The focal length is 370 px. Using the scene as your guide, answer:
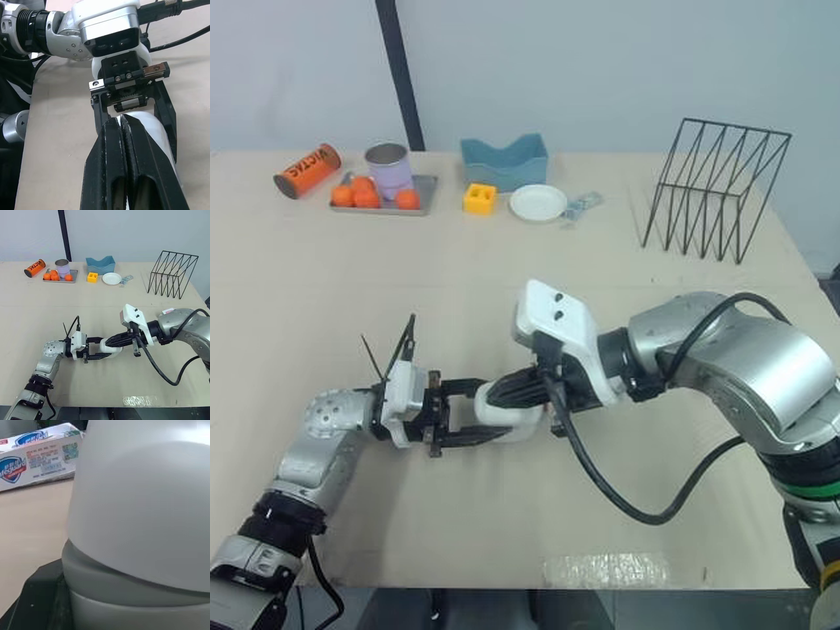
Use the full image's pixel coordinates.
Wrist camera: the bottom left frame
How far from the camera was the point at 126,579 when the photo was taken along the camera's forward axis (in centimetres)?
6.6

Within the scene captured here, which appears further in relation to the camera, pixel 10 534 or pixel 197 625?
pixel 10 534

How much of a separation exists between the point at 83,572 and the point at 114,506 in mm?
14

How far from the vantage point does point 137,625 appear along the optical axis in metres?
0.068

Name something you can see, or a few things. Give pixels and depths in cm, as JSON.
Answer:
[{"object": "lid", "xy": [184, 486], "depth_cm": 6.1}]

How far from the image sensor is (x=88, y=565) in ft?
0.228

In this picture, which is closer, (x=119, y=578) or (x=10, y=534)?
(x=119, y=578)

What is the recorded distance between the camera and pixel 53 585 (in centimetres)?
7.4

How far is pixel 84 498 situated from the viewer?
0.226 ft

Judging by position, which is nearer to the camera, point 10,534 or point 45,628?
point 45,628

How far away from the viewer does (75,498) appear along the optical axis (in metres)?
0.071

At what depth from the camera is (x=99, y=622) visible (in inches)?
2.80

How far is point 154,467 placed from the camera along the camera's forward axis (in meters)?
0.062

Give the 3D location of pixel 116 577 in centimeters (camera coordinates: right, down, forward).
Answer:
(0.2, 0.9, 6.7)

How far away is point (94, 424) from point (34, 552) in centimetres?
18.1

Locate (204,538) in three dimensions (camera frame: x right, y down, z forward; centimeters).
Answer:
(1.7, 0.2, 6.2)
